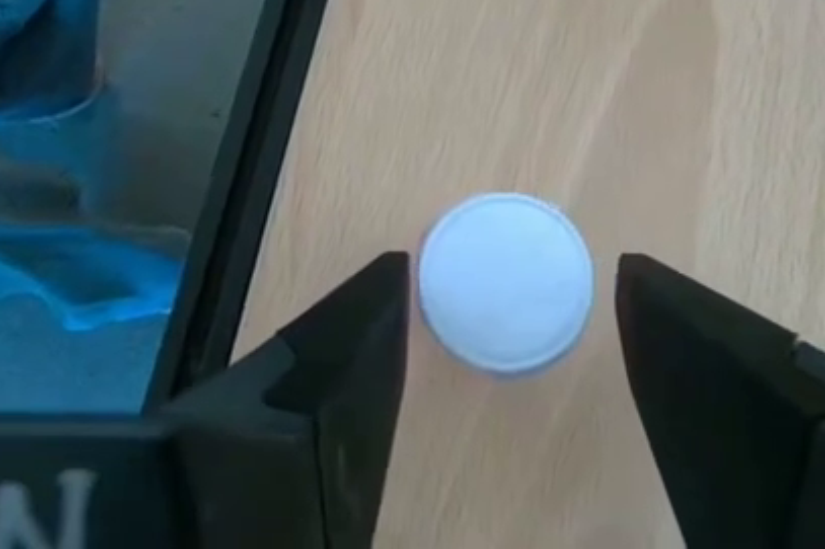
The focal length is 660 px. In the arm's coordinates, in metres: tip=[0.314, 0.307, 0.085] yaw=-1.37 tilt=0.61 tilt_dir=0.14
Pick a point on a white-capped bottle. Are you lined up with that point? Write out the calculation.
White-capped bottle: at (505, 282)
Where the gripper would land, going straight down: (515, 297)
Gap right in the picture ≈ -0.004 m
Gap up in the picture ≈ 0.001 m
Picture right, in the arm's axes = (cos(yaw), sin(yaw)) = (cos(-1.37), sin(-1.37)) = (0.199, -0.980)
Picture up, in the arm's axes = (-sin(yaw), cos(yaw)) = (0.980, 0.199)
Move = gap right × picture right + gap up × picture up = -0.004 × (0.199, -0.980) + 0.001 × (0.980, 0.199) = (0.000, 0.004) m
Target = tip + move = (0.314, 0.307) + (0.000, 0.004) = (0.314, 0.311) m
Distance to move = √(0.000² + 0.004²) = 0.004 m
Lined up (within 0.02 m)? 0.004 < 0.02, so yes
